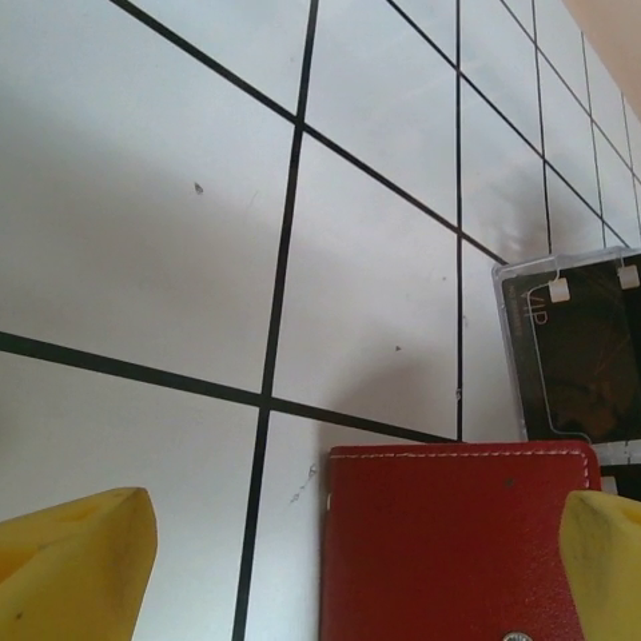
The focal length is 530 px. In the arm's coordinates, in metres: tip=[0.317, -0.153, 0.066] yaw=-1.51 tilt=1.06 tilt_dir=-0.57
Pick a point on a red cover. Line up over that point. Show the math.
Red cover: pixel (440, 546)
Spot straight below the gripper: (188, 509)
Error right in the picture ≈ 0.060 m
Error up in the picture ≈ -0.010 m
Picture right, in the arm's axes = (cos(yaw), sin(yaw)) = (cos(-1.51), sin(-1.51)) = (0.061, -0.998)
Picture up, in the arm's axes = (-sin(yaw), cos(yaw)) = (0.998, 0.061)
Move = error right · picture right + error up · picture up = 0.060 · (0.061, -0.998) + (-0.010) · (0.998, 0.061) = (-0.006, -0.060) m
Target = tip + move = (0.317, -0.153) + (-0.006, -0.060) = (0.311, -0.213) m
Distance to move = √((-0.006)² + (-0.060)²) = 0.060 m
Lined up before moving (within 0.02 m)? 0.060 ≥ 0.02, so no
